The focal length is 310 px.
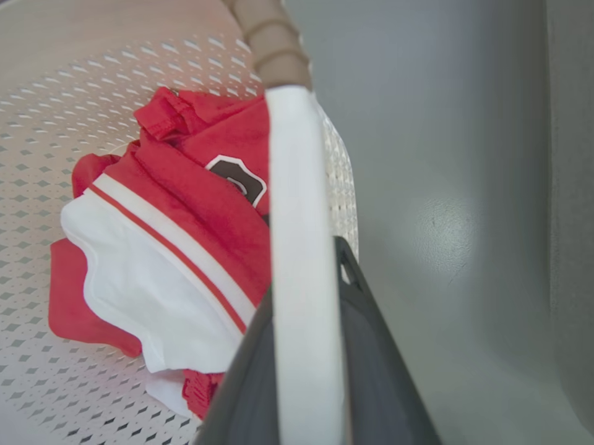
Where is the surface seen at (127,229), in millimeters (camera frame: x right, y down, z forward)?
(-87, 4, 157)

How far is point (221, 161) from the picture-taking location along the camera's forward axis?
0.561 ft

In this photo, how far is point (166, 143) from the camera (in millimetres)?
173

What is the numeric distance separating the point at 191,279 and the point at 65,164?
153 mm

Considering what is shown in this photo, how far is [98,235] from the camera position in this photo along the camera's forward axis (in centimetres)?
16.4

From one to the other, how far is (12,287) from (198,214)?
16.1 cm

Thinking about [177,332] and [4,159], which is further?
[4,159]

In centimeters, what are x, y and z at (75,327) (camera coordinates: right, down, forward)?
(-14.7, 7.0, 20.1)

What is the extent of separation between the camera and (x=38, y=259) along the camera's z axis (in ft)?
0.716

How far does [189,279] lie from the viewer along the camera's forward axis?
14.6 cm

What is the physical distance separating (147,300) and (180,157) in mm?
77

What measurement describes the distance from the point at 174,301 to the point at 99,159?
125 millimetres

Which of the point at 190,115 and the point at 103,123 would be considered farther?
the point at 103,123

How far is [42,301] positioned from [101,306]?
8.9 centimetres

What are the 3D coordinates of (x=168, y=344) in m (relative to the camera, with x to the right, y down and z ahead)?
(-0.068, 0.065, 0.161)

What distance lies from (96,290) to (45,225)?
0.306ft

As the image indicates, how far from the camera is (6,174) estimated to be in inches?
7.70

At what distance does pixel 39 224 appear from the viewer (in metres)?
0.217

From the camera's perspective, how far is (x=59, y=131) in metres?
0.202

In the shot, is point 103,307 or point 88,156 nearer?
point 103,307

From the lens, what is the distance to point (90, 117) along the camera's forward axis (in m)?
0.201
